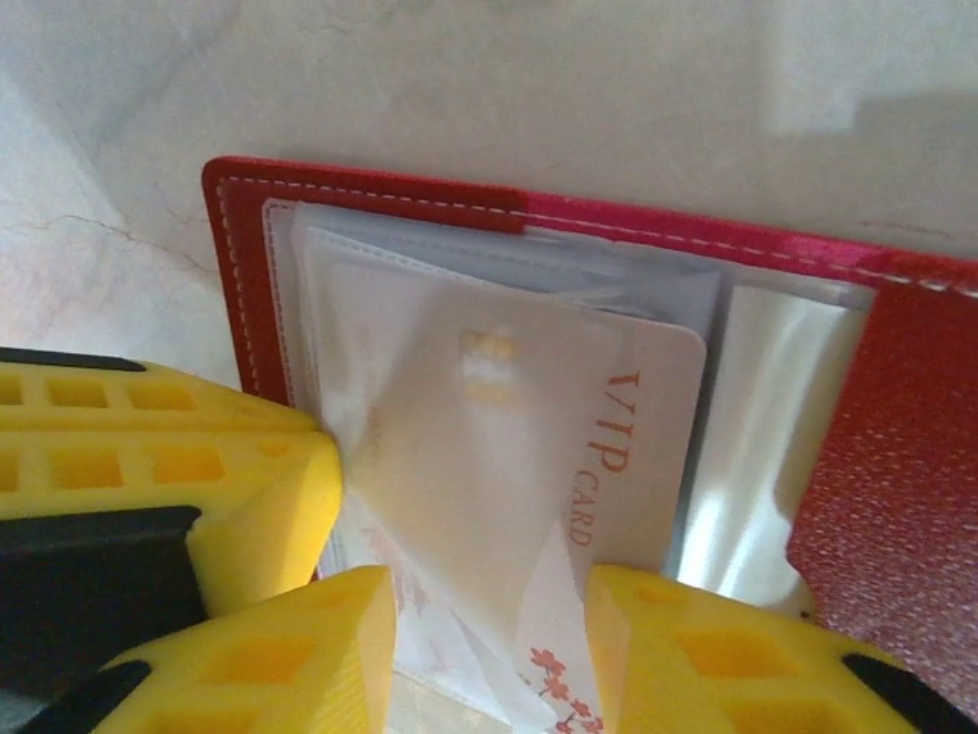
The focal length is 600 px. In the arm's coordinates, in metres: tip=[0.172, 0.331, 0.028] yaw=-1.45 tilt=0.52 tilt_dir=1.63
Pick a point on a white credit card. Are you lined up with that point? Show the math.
White credit card: pixel (589, 444)
Spot straight below the gripper: (511, 568)
Error right in the image ≈ 0.011 m
Error up in the image ≈ 0.027 m
Image right, in the arm's axes = (cos(yaw), sin(yaw)) = (cos(-1.45), sin(-1.45)) = (0.121, -0.993)
Image up, in the arm's axes = (-sin(yaw), cos(yaw)) = (0.993, 0.121)
Move = error right × image right + error up × image up = 0.011 × (0.121, -0.993) + 0.027 × (0.993, 0.121) = (0.028, -0.008) m
New position = tip + move = (0.172, 0.331) + (0.028, -0.008) = (0.200, 0.323) m
Length of the move = √(0.028² + (-0.008)²) = 0.029 m
Lined up (within 0.02 m)? 0.029 ≥ 0.02, so no
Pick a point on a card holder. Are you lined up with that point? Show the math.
Card holder: pixel (245, 276)
Spot straight below the gripper: (511, 568)
Error right in the image ≈ -0.058 m
Error up in the image ≈ 0.040 m
Image right, in the arm's axes = (cos(yaw), sin(yaw)) = (cos(-1.45), sin(-1.45)) = (0.121, -0.993)
Image up, in the arm's axes = (-sin(yaw), cos(yaw)) = (0.993, 0.121)
Move = error right × image right + error up × image up = -0.058 × (0.121, -0.993) + 0.040 × (0.993, 0.121) = (0.033, 0.062) m
New position = tip + move = (0.172, 0.331) + (0.033, 0.062) = (0.205, 0.393) m
Length of the move = √(0.033² + 0.062²) = 0.070 m
Lined up (within 0.02 m)? 0.070 ≥ 0.02, so no
